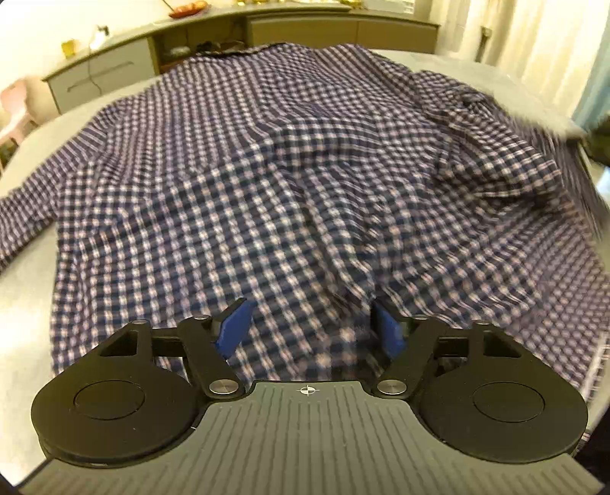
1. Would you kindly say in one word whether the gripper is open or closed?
Open
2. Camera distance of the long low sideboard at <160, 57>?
Roughly 1122 mm.
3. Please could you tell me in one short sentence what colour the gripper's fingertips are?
The gripper's fingertips are blue.
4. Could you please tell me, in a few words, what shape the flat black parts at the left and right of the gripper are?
Round, like discs
